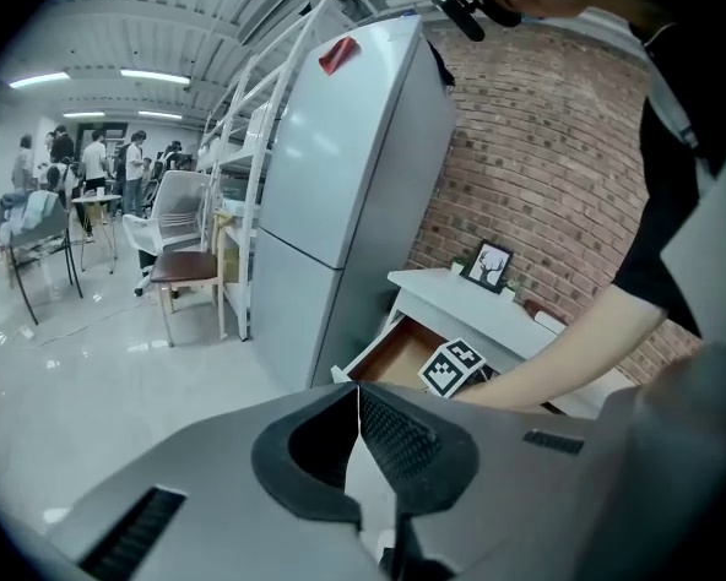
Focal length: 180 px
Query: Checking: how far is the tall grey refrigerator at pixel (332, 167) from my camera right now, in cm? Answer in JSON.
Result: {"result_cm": 45.5}
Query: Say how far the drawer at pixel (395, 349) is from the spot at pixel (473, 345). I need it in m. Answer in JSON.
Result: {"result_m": 0.236}
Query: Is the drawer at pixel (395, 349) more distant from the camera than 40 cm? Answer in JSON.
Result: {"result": true}
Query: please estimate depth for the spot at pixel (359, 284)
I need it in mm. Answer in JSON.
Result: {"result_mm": 671}
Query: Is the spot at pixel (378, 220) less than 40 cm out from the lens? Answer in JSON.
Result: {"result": false}
